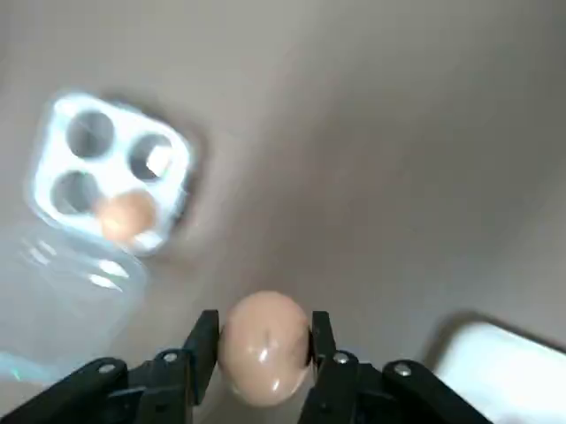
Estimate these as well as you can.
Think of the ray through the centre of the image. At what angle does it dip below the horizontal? approx. 80°
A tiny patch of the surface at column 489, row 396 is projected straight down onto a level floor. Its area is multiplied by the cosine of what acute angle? approx. 1°
